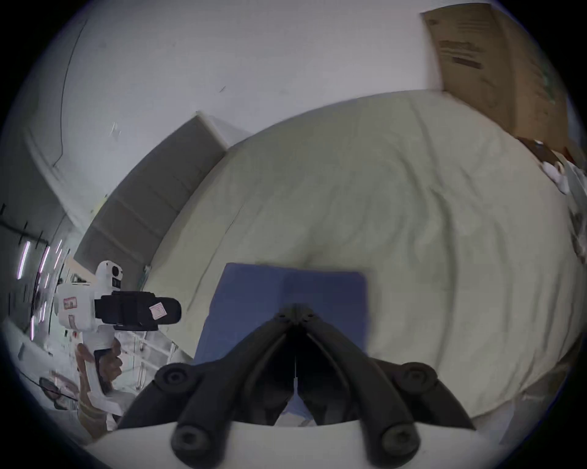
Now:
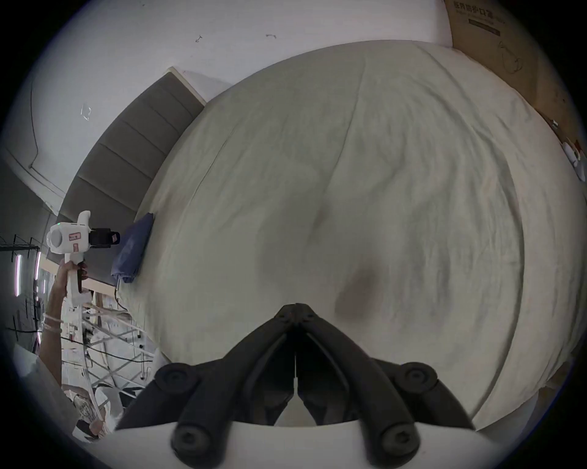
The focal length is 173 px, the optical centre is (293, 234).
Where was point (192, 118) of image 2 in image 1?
[216, 162]
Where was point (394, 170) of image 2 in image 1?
[357, 230]
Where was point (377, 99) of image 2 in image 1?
[358, 170]
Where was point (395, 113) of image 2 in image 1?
[368, 183]
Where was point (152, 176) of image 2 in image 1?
[179, 209]
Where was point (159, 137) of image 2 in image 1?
[186, 176]
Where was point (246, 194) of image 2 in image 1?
[263, 241]
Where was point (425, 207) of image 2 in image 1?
[372, 254]
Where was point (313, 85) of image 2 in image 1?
[315, 152]
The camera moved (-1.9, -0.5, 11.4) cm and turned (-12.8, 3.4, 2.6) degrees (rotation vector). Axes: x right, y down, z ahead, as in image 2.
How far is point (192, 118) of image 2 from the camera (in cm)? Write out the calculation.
Same point in image 1: (216, 162)
Lens distortion: too large to triangulate
Depth by eye ≈ 74.6 cm
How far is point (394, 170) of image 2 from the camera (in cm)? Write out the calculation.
Same point in image 1: (357, 230)
Lens distortion: too large to triangulate
Depth by eye ≈ 15.3 cm
